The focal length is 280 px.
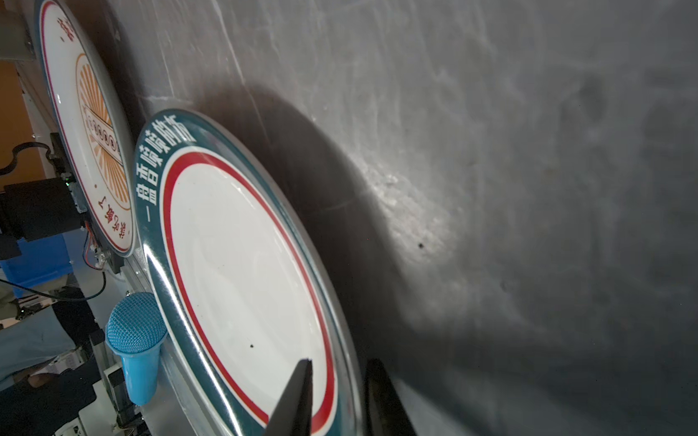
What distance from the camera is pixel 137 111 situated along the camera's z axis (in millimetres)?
176

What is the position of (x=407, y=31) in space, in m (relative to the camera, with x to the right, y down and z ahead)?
(0.014, -0.041, 0.066)

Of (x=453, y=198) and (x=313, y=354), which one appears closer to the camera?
(x=453, y=198)

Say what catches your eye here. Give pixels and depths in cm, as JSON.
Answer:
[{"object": "round white teal-rimmed plate", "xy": [245, 274], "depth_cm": 13.2}, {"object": "grey marble-look countertop", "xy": [532, 122], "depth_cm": 5.7}]

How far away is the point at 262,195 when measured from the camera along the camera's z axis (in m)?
0.09

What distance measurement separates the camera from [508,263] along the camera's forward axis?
6.8 cm

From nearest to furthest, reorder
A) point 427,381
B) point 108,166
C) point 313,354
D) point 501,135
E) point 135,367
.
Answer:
point 501,135 < point 427,381 < point 313,354 < point 108,166 < point 135,367

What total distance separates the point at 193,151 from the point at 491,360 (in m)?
0.13

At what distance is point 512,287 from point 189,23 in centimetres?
15.0

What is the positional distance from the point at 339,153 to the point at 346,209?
0.02m

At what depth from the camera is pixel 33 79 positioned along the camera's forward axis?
37.3 centimetres

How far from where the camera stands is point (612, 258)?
0.06 m

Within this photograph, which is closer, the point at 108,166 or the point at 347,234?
the point at 347,234

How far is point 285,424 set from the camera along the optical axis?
6.6cm

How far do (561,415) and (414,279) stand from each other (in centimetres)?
4.4

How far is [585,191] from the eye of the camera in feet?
0.18

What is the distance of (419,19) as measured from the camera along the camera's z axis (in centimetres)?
6.4

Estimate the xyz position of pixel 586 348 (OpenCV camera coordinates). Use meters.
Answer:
(0.051, 0.026, 0.063)
